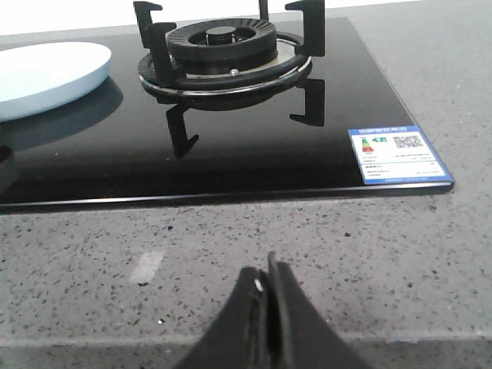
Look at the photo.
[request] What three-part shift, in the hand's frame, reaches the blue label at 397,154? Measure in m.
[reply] 0.080 metres right, 0.003 metres up, 0.137 metres forward
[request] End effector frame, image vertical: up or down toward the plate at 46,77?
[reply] Up
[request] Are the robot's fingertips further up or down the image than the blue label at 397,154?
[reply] Down
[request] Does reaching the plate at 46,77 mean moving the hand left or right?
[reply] Left
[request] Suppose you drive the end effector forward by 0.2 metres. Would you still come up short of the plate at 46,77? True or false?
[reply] True
